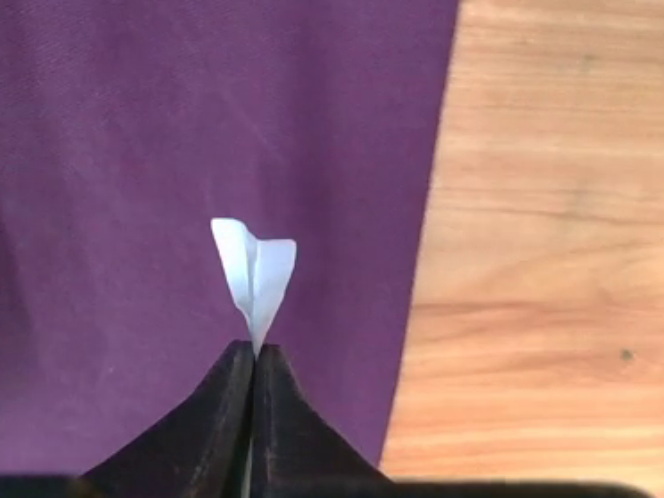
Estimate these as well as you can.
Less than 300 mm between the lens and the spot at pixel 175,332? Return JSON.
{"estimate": true}
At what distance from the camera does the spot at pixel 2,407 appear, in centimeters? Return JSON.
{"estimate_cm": 17.3}
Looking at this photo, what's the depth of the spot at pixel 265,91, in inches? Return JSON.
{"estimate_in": 5.8}
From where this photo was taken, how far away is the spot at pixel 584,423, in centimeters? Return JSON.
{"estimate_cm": 20.1}
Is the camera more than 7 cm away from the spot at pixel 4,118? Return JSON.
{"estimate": true}
